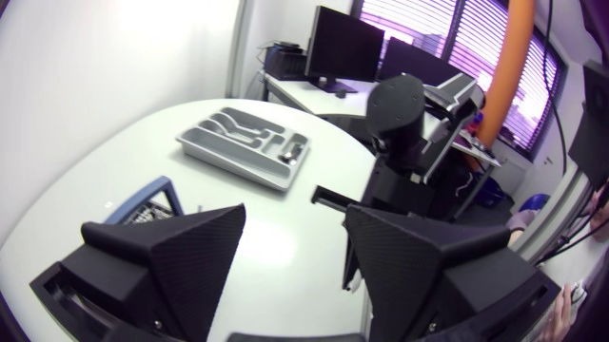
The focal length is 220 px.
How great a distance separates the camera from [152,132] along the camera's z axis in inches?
25.31

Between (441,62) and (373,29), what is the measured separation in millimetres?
669

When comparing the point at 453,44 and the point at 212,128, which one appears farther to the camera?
the point at 453,44

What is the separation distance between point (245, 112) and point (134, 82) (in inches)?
18.32

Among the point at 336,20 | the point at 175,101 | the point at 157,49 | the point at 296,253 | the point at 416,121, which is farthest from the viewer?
the point at 336,20

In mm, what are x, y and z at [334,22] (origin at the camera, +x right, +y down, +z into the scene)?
(235, -802, 1110)

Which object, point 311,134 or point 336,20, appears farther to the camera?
point 336,20

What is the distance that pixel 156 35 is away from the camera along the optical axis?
0.62 m

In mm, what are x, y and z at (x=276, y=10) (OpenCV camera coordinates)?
(-175, -1325, 1657)

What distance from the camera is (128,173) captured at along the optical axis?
1.537 feet

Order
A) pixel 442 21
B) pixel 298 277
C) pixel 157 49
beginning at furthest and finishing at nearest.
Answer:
pixel 442 21, pixel 157 49, pixel 298 277

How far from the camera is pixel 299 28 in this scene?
75.70 inches

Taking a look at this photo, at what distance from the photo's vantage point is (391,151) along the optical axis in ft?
0.63

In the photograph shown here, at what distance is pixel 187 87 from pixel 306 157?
2.400ft

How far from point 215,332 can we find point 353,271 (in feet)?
0.83

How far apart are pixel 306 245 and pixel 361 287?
0.15 m

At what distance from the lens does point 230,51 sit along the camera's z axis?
891 millimetres

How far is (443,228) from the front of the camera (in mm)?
52

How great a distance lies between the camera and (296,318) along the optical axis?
11.68 inches

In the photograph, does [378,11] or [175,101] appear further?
[378,11]

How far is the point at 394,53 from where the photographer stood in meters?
1.48

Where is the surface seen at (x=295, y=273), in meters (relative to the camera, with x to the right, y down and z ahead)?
(0.000, 0.230, 0.376)

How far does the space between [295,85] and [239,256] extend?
3.883 ft
